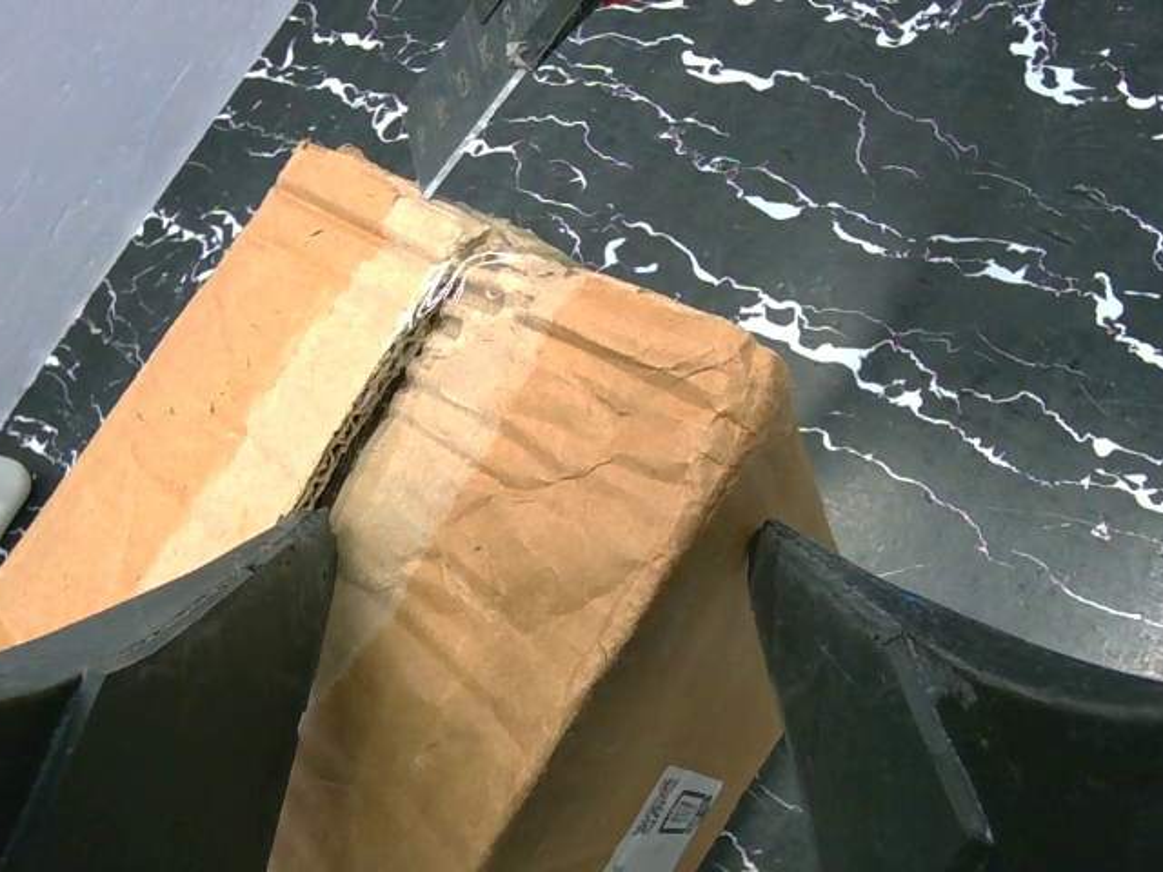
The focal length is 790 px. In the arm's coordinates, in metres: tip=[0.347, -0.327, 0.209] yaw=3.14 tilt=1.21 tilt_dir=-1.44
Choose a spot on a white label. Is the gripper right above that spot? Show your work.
White label: pixel (671, 816)
Going straight down, the gripper lands at: (540, 536)
Error right in the image ≈ 0.012 m
Error up in the image ≈ -0.056 m
Image right, in the arm's axes = (cos(yaw), sin(yaw)) = (cos(3.14), sin(3.14)) = (-1.000, 0.002)
Image up, in the arm's axes = (-sin(yaw), cos(yaw)) = (-0.002, -1.000)
Move = error right * image right + error up * image up = 0.012 * (-1.000, 0.002) + (-0.056) * (-0.002, -1.000) = (-0.012, 0.056) m
New position = tip + move = (0.347, -0.327) + (-0.012, 0.056) = (0.335, -0.271) m
Length of the move = sqrt((-0.012)^2 + 0.056^2) = 0.057 m
Lined up (within 0.02 m)? 0.057 >= 0.02, so no
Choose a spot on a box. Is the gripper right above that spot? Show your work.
Box: pixel (542, 703)
Going straight down, the gripper lands at: (540, 536)
Error right in the image ≈ 0.008 m
Error up in the image ≈ -0.030 m
Image right, in the arm's axes = (cos(yaw), sin(yaw)) = (cos(3.14), sin(3.14)) = (-1.000, 0.002)
Image up, in the arm's axes = (-sin(yaw), cos(yaw)) = (-0.002, -1.000)
Move = error right * image right + error up * image up = 0.008 * (-1.000, 0.002) + (-0.030) * (-0.002, -1.000) = (-0.008, 0.030) m
New position = tip + move = (0.347, -0.327) + (-0.008, 0.030) = (0.339, -0.297) m
Length of the move = sqrt((-0.008)^2 + 0.030^2) = 0.031 m
Lined up (within 0.02 m)? 0.031 >= 0.02, so no
